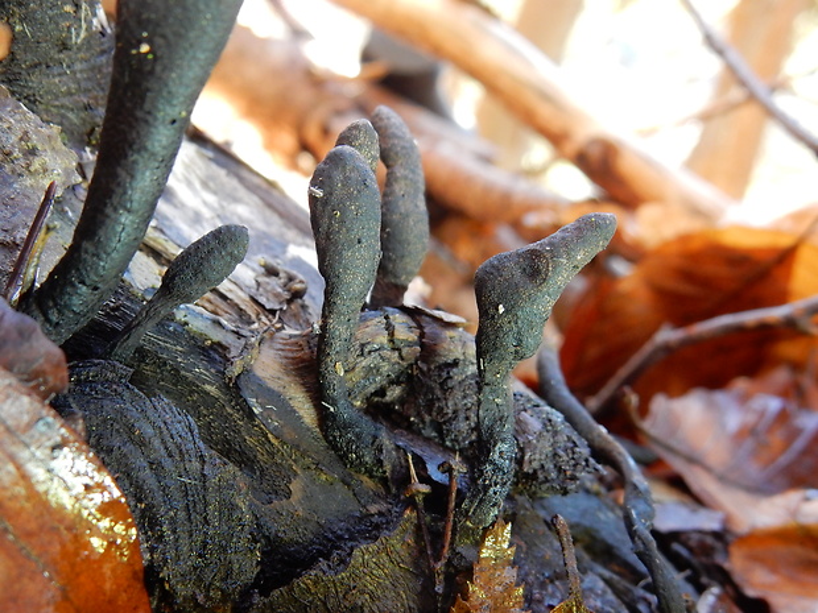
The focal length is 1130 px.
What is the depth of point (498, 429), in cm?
15.5
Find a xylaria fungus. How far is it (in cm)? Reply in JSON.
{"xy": [346, 298], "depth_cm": 14.8}
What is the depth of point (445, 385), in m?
0.163
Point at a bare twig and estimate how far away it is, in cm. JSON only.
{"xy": [450, 502], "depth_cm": 15.5}
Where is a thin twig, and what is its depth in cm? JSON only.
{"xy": [418, 505], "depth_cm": 15.6}
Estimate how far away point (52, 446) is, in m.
0.129
